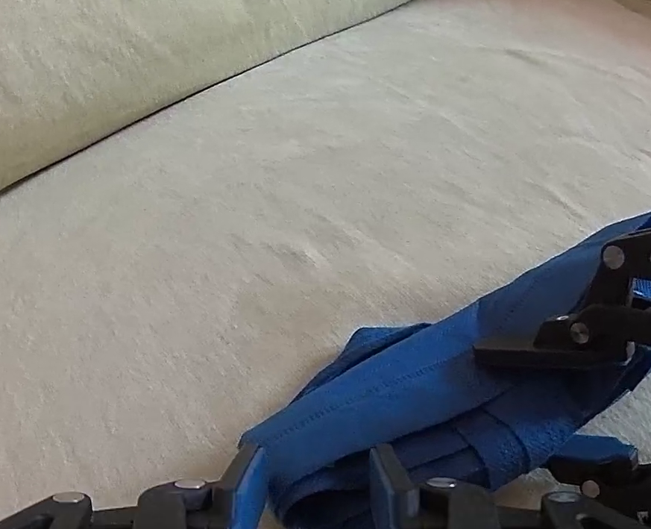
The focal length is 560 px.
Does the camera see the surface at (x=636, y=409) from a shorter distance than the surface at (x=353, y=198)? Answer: yes
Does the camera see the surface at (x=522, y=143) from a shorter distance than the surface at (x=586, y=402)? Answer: no
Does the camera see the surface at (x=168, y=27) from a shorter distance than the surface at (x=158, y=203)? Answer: no
